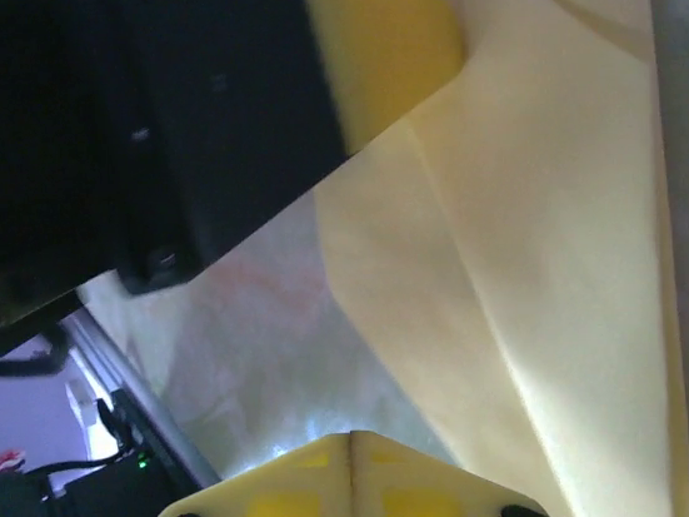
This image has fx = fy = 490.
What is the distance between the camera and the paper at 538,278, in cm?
Looks like 10.7 centimeters.

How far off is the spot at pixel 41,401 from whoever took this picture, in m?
Approximately 0.606 meters.

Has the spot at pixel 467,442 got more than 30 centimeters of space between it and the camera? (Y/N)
N

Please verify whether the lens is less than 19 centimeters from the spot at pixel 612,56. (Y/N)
Y

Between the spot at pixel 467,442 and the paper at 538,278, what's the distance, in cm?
Straight line: 5.4 centimeters.

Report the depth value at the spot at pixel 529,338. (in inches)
The depth is 4.4 inches.

